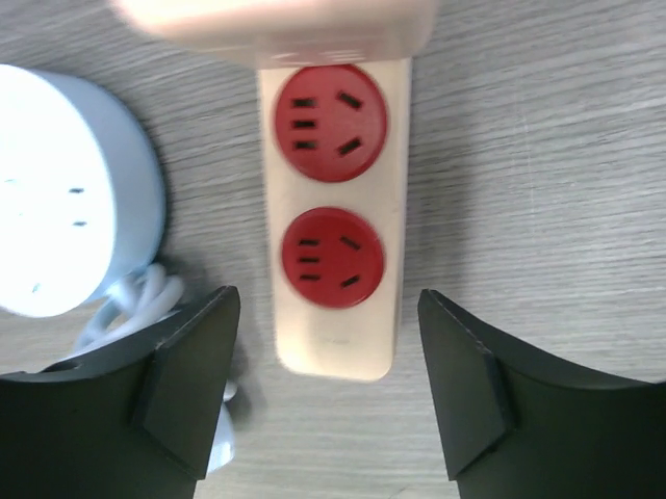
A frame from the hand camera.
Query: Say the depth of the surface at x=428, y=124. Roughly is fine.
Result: 15 cm
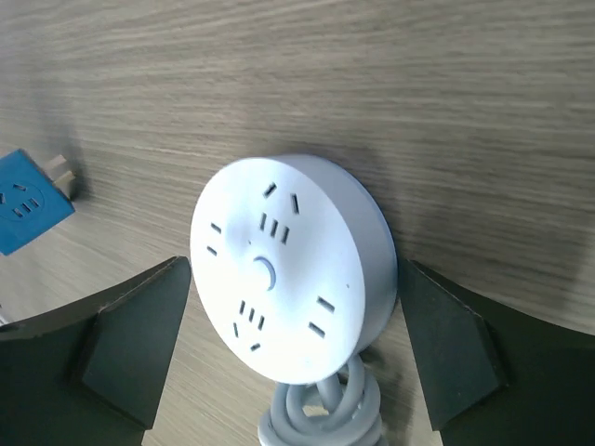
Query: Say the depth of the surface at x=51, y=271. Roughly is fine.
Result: 42 cm
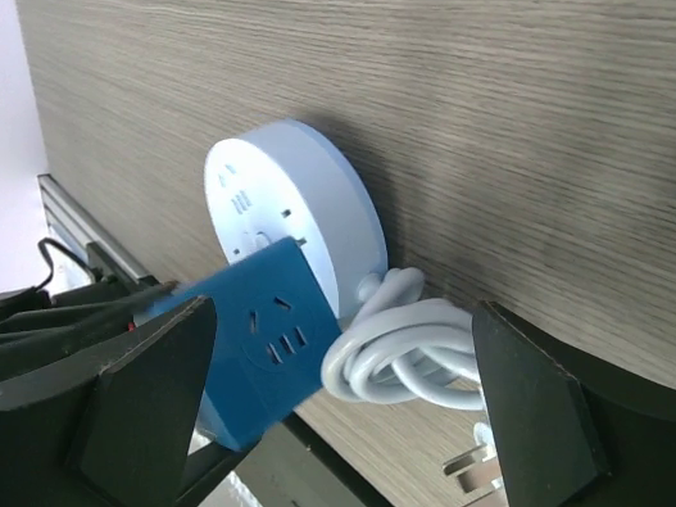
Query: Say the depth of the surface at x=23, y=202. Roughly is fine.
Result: 69 cm
